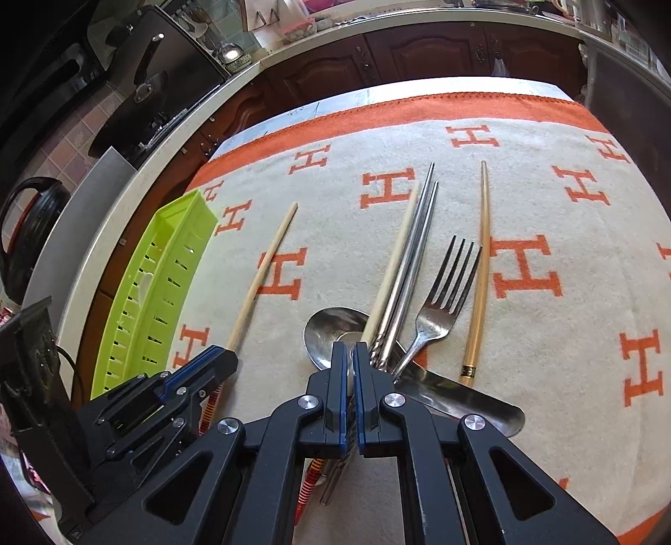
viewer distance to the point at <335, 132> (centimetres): 27.3
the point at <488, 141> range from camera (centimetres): 18.5
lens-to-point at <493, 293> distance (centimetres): 13.1
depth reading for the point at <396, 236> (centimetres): 17.2
